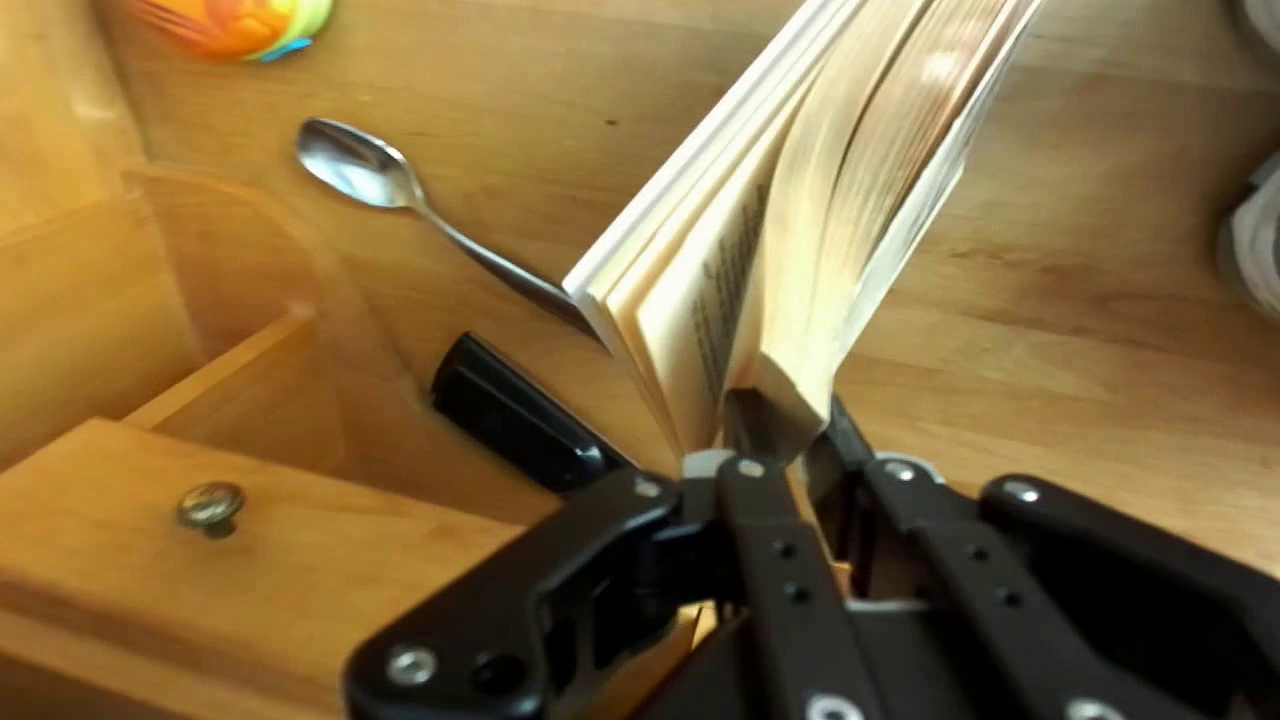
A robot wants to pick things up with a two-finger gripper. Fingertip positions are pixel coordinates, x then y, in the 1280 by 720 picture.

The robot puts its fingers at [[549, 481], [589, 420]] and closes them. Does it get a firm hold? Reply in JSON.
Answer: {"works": true}

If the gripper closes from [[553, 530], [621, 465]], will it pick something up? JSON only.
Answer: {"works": false, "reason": "misses"}

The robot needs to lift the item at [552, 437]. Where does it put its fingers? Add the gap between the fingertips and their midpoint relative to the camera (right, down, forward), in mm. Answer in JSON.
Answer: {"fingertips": [[546, 495], [607, 413]], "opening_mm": 84, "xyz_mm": [-42, 57, 442]}

